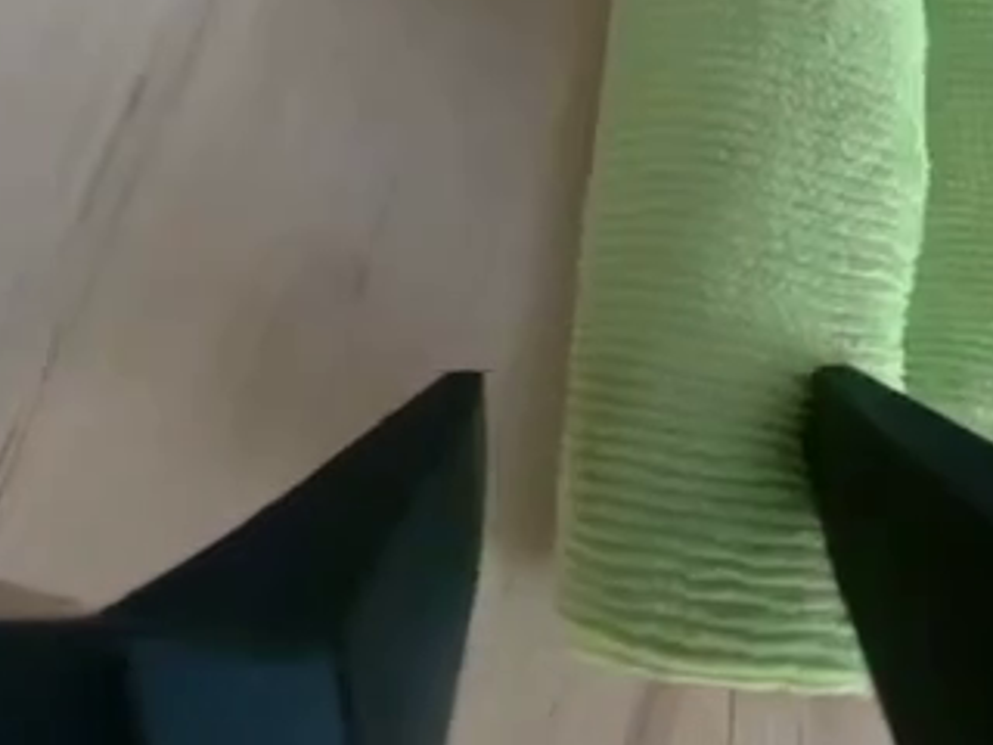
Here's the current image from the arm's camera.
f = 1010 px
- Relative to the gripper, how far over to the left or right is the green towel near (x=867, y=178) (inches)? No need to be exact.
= right by 1
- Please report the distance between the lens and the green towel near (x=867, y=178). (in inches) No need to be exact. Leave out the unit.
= 5
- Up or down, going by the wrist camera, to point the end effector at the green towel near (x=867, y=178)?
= up
